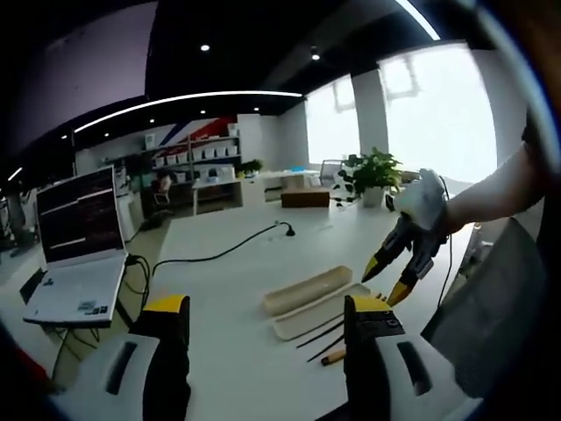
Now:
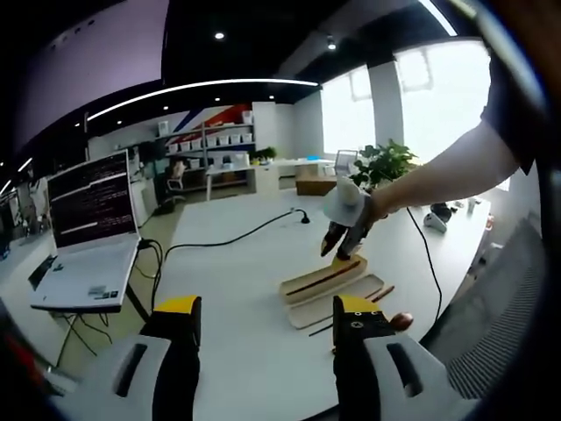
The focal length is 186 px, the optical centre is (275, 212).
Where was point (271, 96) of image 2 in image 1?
[256, 108]
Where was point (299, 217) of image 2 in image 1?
[284, 229]
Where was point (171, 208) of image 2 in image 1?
[158, 223]
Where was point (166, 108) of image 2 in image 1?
[152, 121]
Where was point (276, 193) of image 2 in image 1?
[262, 206]
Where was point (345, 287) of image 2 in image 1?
[332, 297]
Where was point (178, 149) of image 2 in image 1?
[164, 163]
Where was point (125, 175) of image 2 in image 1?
[112, 191]
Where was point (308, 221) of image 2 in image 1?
[293, 234]
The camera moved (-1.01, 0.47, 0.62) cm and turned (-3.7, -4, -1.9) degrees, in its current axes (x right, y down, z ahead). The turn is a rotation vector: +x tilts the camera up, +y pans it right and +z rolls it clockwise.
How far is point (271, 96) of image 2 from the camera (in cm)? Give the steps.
In image 1: (256, 108)
Lens distortion: too large to triangulate
Depth ≈ 514.1 cm
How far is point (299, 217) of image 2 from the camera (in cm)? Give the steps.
In image 1: (284, 229)
Lens distortion: small
With the camera's turn undone = (284, 229) rotated by (3.7, 4, 1.9) degrees = (297, 218)
Shift in x = 297 − 299 = -2 px, too small to triangulate
Depth ≈ 81.5 cm
